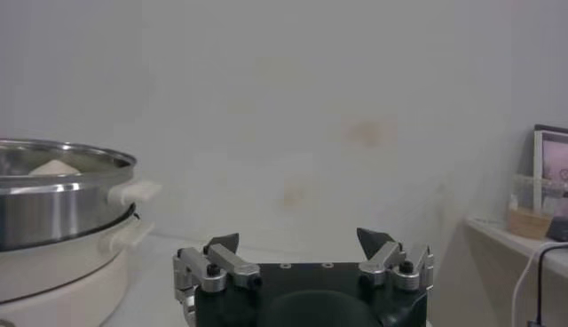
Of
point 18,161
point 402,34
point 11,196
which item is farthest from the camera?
point 402,34

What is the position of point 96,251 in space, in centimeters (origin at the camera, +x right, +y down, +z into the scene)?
(-23.5, 10.2, 35.8)

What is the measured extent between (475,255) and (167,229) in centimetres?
77.2

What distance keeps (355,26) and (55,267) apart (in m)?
0.673

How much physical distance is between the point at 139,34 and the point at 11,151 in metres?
0.353

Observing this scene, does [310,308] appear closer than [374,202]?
Yes

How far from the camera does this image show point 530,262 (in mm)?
567

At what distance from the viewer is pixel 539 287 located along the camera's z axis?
587mm

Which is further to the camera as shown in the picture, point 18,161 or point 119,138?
point 119,138

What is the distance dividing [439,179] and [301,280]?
2.150ft

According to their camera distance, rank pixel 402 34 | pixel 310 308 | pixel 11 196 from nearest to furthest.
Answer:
pixel 310 308 < pixel 11 196 < pixel 402 34

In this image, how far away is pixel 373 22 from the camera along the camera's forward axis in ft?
2.114

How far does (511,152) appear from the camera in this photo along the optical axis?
694 millimetres

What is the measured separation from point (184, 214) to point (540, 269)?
752 millimetres

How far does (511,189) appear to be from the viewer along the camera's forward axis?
63.2 cm

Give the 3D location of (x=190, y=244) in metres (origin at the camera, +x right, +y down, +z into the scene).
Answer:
(-0.224, 0.177, 0.682)

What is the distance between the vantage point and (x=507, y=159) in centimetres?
69.6

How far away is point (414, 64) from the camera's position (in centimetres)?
65.8

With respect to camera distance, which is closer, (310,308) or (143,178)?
(310,308)

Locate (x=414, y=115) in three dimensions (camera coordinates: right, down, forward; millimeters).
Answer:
(298, -123, 675)

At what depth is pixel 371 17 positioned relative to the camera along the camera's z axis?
643 millimetres

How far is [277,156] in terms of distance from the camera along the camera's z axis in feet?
2.252

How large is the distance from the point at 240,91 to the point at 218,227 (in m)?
0.328
